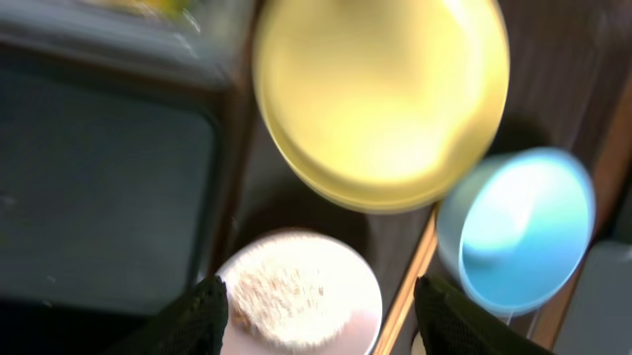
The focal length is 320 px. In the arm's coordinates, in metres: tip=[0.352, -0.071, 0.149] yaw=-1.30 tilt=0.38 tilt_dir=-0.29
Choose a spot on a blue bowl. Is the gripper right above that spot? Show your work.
Blue bowl: pixel (516, 218)
Spot straight below the gripper: (275, 195)
Gap right in the image ≈ 0.209 m
Gap up in the image ≈ -0.026 m
Image right, in the arm's axes = (cos(yaw), sin(yaw)) = (cos(-1.30), sin(-1.30)) = (0.267, -0.964)
Image up, in the arm's axes = (-sin(yaw), cos(yaw)) = (0.964, 0.267)
Move = gap right · image right + gap up · image up = 0.209 · (0.267, -0.964) + (-0.026) · (0.964, 0.267) = (0.031, -0.208) m
Goal = tip + move = (0.352, -0.071) + (0.031, -0.208) = (0.383, -0.279) m
Length of the move = √(0.031² + (-0.208)²) = 0.210 m
Lined up (within 0.02 m)? 0.210 ≥ 0.02, so no
